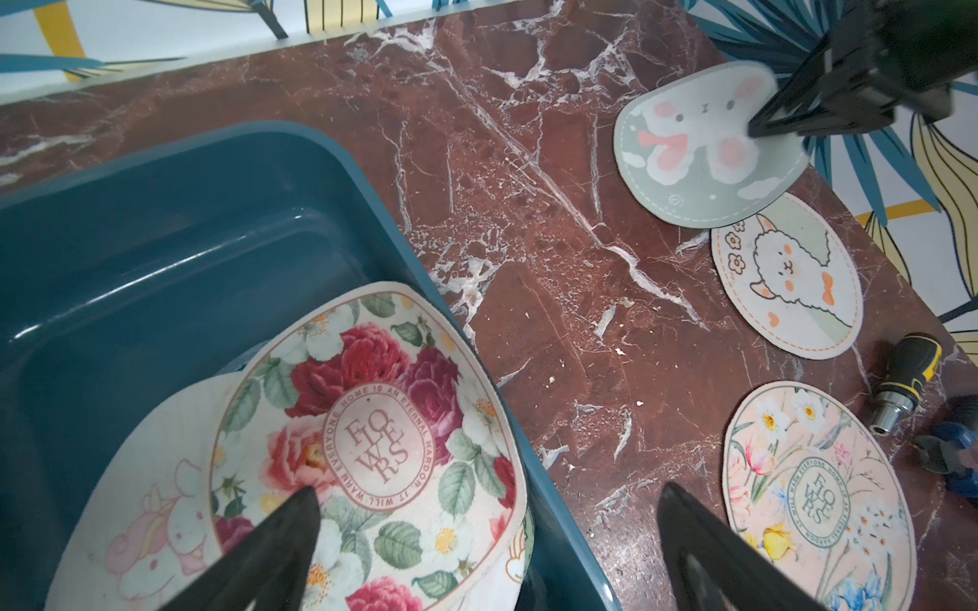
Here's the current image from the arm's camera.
**Suppose the arm on whichever side of the frame is closer handles the cream unicorn coaster located at <148, 502>. Is that the left-side arm?**
Yes.

**Bucketing x into two bins where bin 0 is the right half, which does the part of the cream unicorn coaster located at <148, 502> fall in, column 1 or column 0?**
Column 1.

